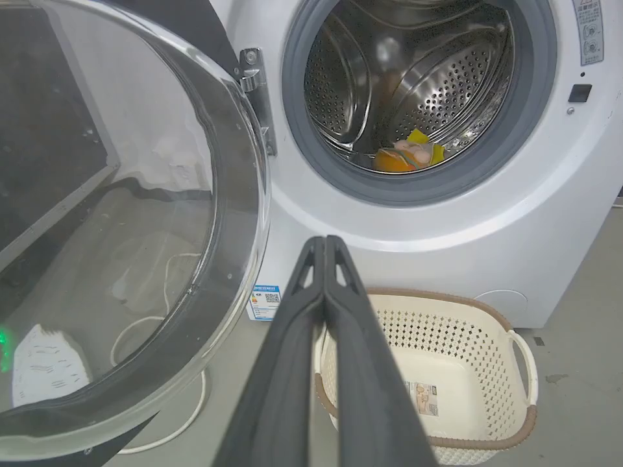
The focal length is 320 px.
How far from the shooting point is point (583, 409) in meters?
0.513

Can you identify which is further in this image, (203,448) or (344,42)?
(344,42)

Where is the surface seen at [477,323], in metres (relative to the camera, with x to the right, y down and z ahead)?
(0.293, 0.160, 0.542)

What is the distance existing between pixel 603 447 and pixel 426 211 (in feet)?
1.575

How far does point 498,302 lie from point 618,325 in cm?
32.0

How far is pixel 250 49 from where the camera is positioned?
390mm

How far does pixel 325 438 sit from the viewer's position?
52.1 centimetres

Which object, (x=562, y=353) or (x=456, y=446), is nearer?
(x=456, y=446)

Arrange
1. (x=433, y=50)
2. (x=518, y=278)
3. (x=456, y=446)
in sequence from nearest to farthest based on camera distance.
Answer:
(x=456, y=446) < (x=518, y=278) < (x=433, y=50)

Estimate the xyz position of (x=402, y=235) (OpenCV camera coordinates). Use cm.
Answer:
(15.3, 0.4, 52.9)

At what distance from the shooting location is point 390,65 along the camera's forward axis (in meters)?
0.712

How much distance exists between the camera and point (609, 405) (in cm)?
51.0

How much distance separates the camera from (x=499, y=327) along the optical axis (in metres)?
0.503

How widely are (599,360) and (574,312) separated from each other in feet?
0.380

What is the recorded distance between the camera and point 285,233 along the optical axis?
0.540 meters

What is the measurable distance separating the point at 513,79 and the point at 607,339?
590 millimetres

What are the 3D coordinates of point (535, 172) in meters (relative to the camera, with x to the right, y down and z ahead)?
(0.323, -0.088, 0.433)

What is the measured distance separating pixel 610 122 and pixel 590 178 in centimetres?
8.0

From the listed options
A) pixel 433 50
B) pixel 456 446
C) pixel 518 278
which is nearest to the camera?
pixel 456 446

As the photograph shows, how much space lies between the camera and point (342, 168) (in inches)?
19.09

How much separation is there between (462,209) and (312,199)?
9.39 inches

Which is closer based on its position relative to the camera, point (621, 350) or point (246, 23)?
point (246, 23)

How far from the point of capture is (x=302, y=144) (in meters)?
0.459
